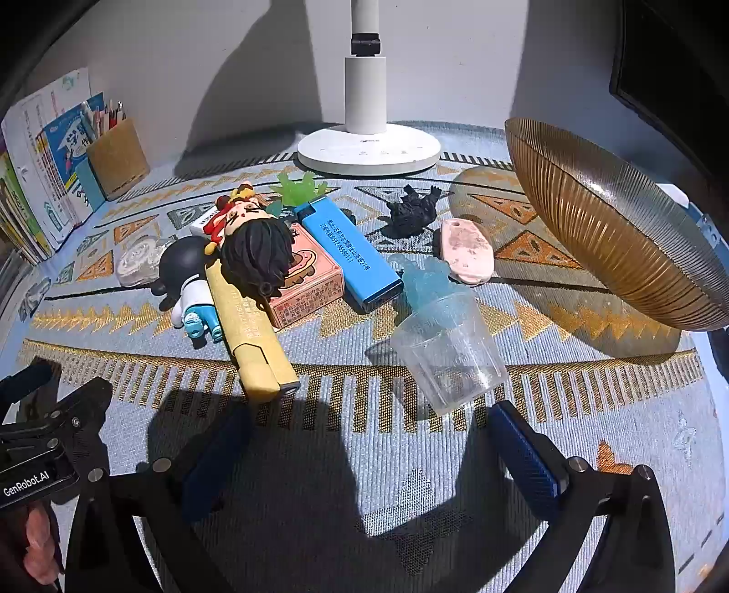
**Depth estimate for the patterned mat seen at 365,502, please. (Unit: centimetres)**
9.1 cm from the camera.

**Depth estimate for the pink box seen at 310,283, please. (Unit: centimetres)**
12.8 cm from the camera.

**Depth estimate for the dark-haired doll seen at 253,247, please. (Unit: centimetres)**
10.6 cm from the camera.

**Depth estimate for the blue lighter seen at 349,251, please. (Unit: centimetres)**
14.3 cm from the camera.

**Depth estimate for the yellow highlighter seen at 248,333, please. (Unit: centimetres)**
11.2 cm from the camera.

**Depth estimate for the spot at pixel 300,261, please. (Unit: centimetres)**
13.7 cm from the camera.

